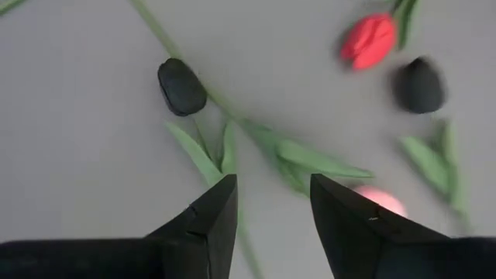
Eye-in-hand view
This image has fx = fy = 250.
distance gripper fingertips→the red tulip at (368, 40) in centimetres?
15.8 cm
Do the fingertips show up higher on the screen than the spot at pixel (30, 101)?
no
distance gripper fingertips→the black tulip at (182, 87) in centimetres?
11.7 cm
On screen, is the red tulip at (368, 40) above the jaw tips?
yes
